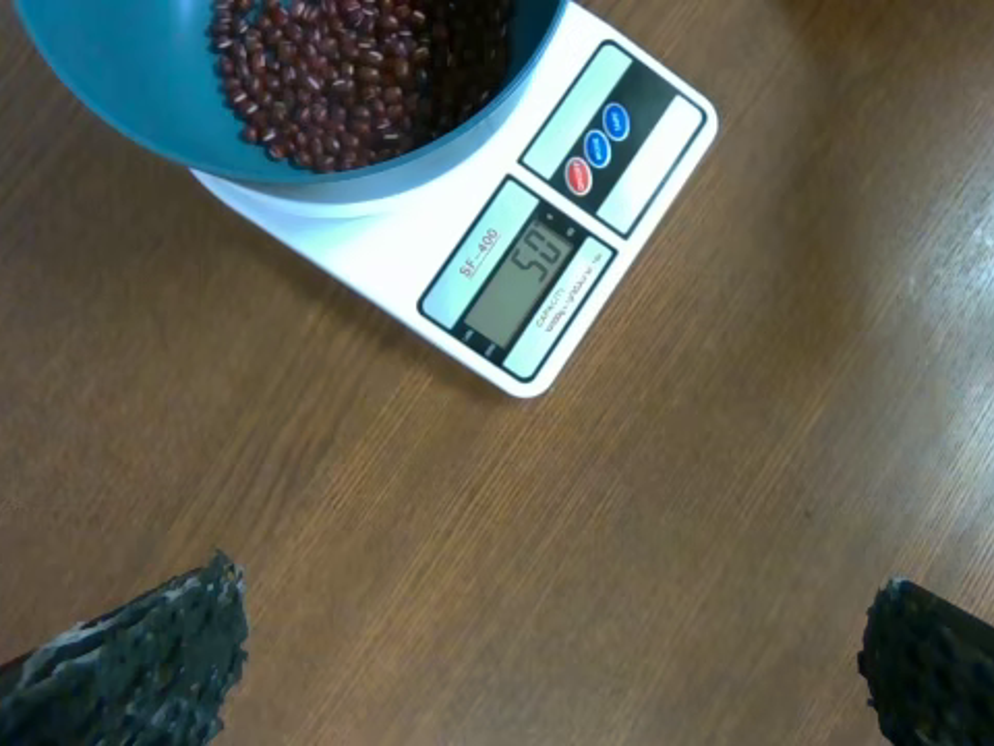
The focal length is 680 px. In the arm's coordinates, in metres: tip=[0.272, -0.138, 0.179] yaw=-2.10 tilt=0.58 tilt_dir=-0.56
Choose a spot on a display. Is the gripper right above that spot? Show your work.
Display: pixel (531, 274)
Where the gripper would land: (554, 509)
Error right in the image: about -0.011 m
Error up in the image: about 0.096 m
Image right, in the arm's axes = (cos(yaw), sin(yaw)) = (cos(-2.10), sin(-2.10)) = (-0.505, -0.863)
Image up, in the arm's axes = (-sin(yaw), cos(yaw)) = (0.863, -0.505)
Move = error right * image right + error up * image up = -0.011 * (-0.505, -0.863) + 0.096 * (0.863, -0.505) = (0.088, -0.039) m
Goal = tip + move = (0.272, -0.138) + (0.088, -0.039) = (0.360, -0.177) m
Distance to move = sqrt(0.088^2 + (-0.039)^2) = 0.096 m
Lined up (within 0.02 m)? 0.096 >= 0.02, so no
